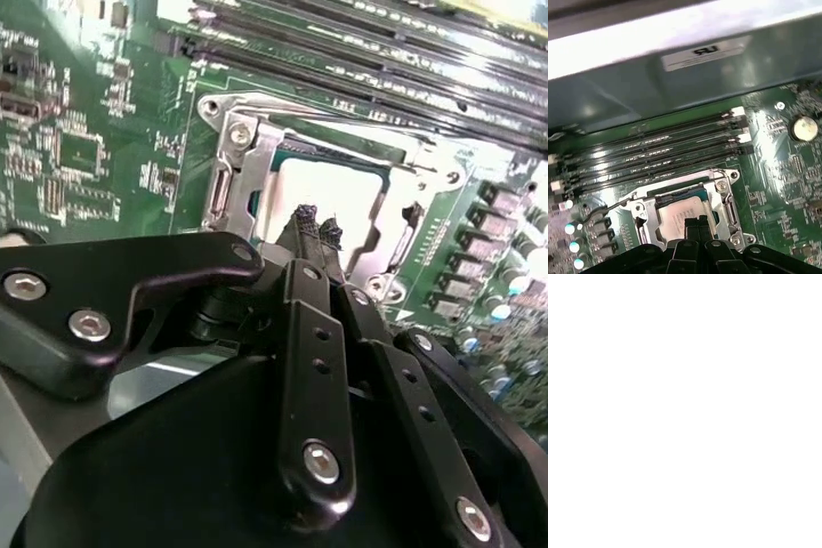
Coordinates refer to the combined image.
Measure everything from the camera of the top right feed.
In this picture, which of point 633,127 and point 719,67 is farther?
point 633,127

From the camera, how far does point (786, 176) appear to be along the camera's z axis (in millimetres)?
190

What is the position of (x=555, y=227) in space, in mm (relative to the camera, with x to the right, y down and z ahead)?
(-107, 75, 185)

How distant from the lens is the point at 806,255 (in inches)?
7.39

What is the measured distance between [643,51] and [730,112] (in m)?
0.120

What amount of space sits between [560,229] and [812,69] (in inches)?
9.21

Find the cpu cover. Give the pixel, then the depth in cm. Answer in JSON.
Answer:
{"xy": [722, 197], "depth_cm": 18.4}

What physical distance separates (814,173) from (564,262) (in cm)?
22.2

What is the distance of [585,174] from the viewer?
184 millimetres

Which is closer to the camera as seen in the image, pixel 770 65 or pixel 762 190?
pixel 770 65

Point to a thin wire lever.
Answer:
(604, 209)

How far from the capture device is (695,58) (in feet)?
0.267

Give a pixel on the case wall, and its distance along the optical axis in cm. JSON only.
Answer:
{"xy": [673, 74], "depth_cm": 9.4}

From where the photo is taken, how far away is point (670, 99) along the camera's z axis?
14.4cm

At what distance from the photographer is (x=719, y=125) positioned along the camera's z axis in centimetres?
18.6

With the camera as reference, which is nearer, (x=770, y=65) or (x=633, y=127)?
(x=770, y=65)

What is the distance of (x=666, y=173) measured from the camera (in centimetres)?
18.6

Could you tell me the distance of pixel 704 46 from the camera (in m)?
0.072

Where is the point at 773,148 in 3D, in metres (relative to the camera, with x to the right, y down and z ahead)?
(0.074, 0.010, 0.190)

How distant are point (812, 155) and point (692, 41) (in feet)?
0.549
